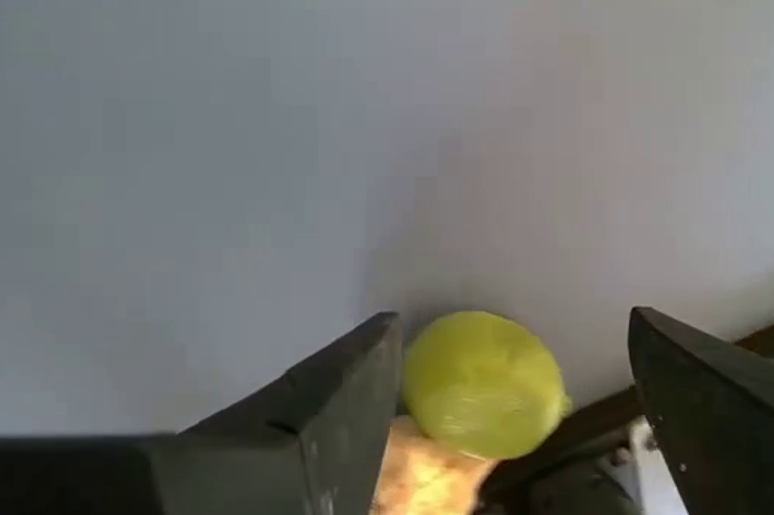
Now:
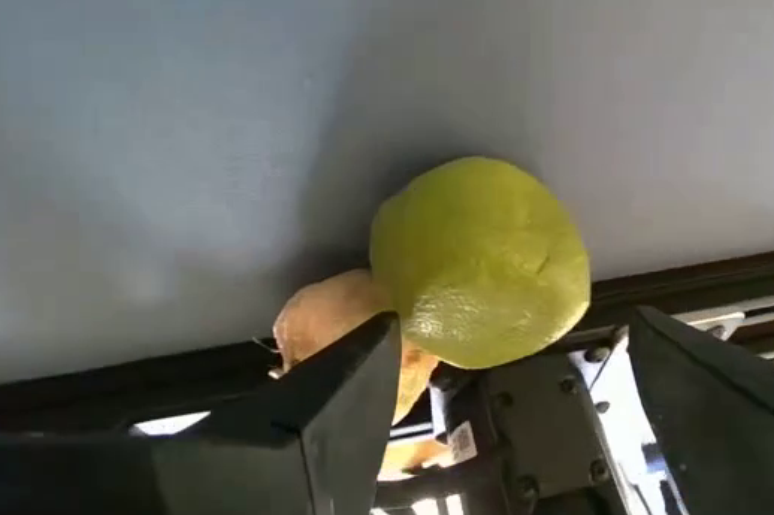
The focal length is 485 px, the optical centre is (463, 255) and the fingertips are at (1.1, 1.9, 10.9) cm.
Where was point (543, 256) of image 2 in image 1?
[506, 352]
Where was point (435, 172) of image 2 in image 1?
[436, 321]
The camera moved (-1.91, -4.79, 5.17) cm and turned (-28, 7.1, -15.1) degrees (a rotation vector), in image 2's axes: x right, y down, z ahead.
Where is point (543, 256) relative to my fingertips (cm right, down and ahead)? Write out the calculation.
Same point in image 1: (506, 352)
Lens distortion: small
Corrected for the turn = (506, 352) rotated by (28, -7.1, 15.1) degrees = (450, 112)
Shift in y = 112 - 256 = -144 px
Pixels from centre = 112 - 255 = -143 px
Depth = (focal length * move down - pixels from centre * move ahead) / shift = (485 * (-4.79) - (-143) * 5.17) / (-144) = (-2323.15 - (-739.31)) / (-144) = -1583.84 / (-144) = 11.0 cm
Right of the camera = (x - centre x) * depth / focal length = (543 - 463) * 11.0 / 485 = 1.8 cm
Down from the camera = (y - centre y) * depth / focal length = (256 - 255) * 11.0 / 485 = 0.0 cm
From the fingertips = (right, down, depth) - fingertips = (1.8, 0.0, 11.0) - (1.1, 1.9, 10.9) = (0.7, -1.9, 0.1) cm
Would the fingertips close on that exact spot? maybe
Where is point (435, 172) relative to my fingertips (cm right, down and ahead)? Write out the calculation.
Same point in image 1: (436, 321)
Lens distortion: small
Corrected for the turn = (436, 321) rotated by (28, -7.1, 15.1) degrees = (387, 59)
Shift in y = 59 - 172 = -113 px
Pixels from centre = 59 - 255 = -196 px
Depth = (focal length * move down - pixels from centre * move ahead) / shift = (485 * (-4.79) - (-196) * 5.17) / (-113) = (-2323.15 - (-1013.32)) / (-113) = -1309.83 / (-113) = 11.6 cm
Right of the camera = (x - centre x) * depth / focal length = (435 - 463) * 11.6 / 485 = -0.7 cm
Down from the camera = (y - centre y) * depth / focal length = (172 - 255) * 11.6 / 485 = -2.0 cm
From the fingertips = (right, down, depth) - fingertips = (-0.7, -2.0, 11.6) - (1.1, 1.9, 10.9) = (-1.8, -3.9, 0.7) cm
Would the fingertips close on that exact spot? no
